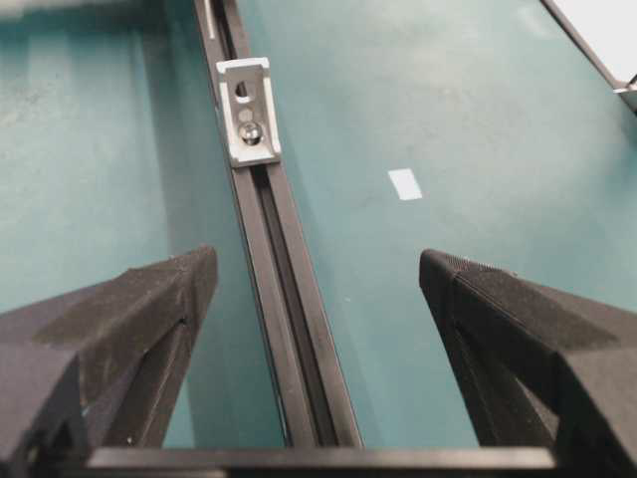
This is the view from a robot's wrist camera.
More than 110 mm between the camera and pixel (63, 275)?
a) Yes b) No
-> a)
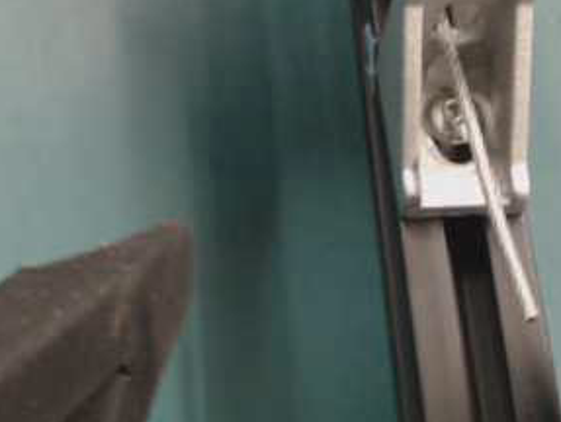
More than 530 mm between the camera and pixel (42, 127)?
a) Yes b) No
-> b)
